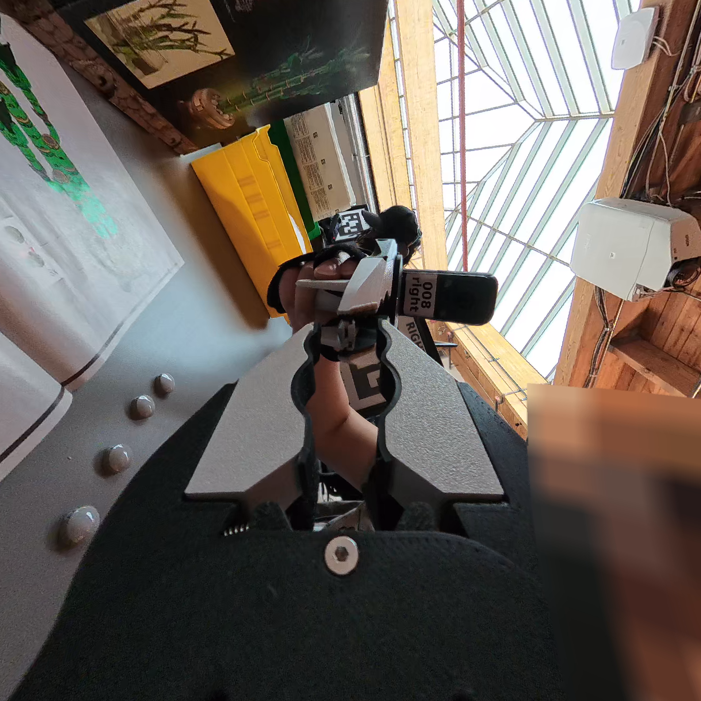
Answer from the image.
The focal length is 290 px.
How much distance separates the camera from point <690, 115>, in feet? Just the number. -> 5.9
Determine whether point <388, 346> or point <589, 259> is closer to the camera. -> point <388, 346>
How much distance separates the camera from point <244, 76>, in feet? Just the number. -> 0.9
Based on this photo, what's the distance between point <690, 115> and point <244, 76>, in feet? Just the number. -> 9.5
Please compare point <29, 474> and point <588, 222> and say which is nearer to the camera. -> point <29, 474>
What distance separates point <640, 205> from the camera, in feet? Just the number. -> 5.9
